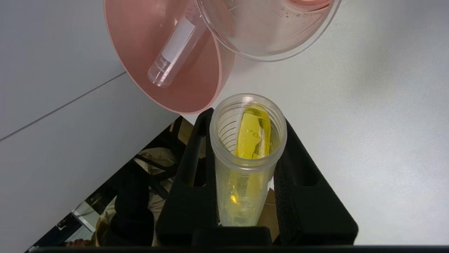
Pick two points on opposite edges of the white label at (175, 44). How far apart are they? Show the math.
Real size ≈ 4.8 cm
Opposite edges: (167, 60), (189, 21)
Size in pixels = √((189 - 167)² + (60 - 21)²) = 45 px
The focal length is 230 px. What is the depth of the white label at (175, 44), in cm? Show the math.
Depth = focal length × real size / size in pixels = 230 × 4.8 / 45 = 24.5 cm
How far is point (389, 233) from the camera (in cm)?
30.0
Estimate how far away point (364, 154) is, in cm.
25.4
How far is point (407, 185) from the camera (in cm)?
24.6
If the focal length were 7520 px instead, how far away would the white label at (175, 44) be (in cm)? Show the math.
Depth = focal length × real size / size in pixels = 7520 × 4.8 / 45 = 802.1 cm
